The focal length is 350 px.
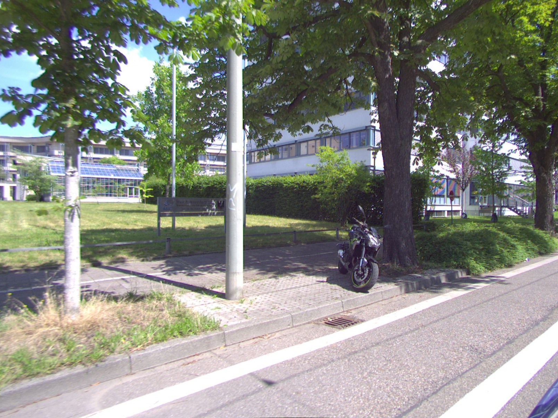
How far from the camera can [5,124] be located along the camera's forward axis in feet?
12.7

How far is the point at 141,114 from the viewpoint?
4.97 m

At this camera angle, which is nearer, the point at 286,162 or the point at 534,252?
the point at 534,252

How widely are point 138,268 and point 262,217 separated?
1858 centimetres

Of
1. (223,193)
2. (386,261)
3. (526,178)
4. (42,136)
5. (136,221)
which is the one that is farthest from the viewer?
(526,178)

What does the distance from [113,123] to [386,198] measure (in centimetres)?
579

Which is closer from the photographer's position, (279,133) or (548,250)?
(279,133)

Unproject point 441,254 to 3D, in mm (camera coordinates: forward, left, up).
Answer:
(8701, -4170, -1119)

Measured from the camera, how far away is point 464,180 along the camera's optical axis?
29171 millimetres

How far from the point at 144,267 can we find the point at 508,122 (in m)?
16.6

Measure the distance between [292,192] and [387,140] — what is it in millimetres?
16523

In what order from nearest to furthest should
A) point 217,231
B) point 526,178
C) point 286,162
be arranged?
point 217,231 < point 286,162 < point 526,178

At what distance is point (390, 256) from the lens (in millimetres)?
7799

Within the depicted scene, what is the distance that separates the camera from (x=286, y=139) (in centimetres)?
3438

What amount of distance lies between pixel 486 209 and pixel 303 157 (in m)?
20.4

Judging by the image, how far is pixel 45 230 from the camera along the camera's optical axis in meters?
14.6

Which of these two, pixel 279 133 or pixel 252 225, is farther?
pixel 252 225

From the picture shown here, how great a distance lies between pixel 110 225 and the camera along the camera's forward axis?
17278 mm

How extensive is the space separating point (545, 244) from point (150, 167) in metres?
22.4

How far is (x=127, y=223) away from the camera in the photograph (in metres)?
18.9

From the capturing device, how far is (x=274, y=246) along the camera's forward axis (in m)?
10.9

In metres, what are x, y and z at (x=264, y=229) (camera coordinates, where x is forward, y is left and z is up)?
(16.04, 0.67, -0.92)

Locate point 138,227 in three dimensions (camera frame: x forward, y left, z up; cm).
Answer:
(1672, 662, -82)
